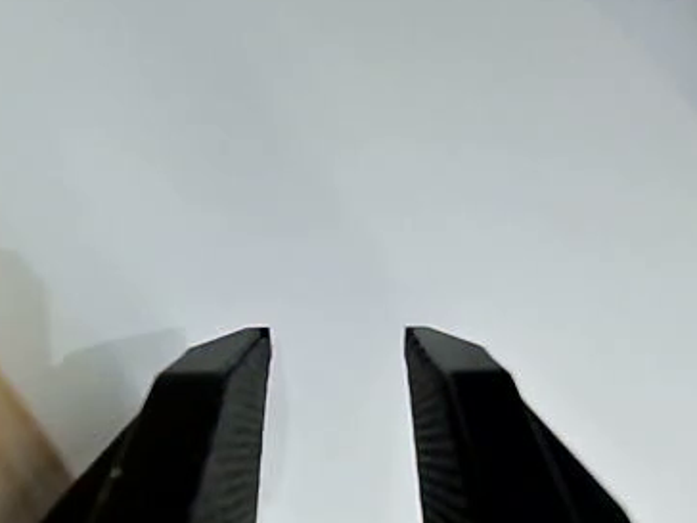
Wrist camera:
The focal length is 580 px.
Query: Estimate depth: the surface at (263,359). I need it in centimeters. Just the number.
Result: 10.3
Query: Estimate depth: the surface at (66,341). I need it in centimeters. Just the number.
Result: 11.1
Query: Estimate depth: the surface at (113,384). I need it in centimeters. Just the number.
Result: 11.0
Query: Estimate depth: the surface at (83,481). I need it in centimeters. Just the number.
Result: 6.8
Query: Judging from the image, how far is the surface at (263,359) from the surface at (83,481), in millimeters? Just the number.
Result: 39
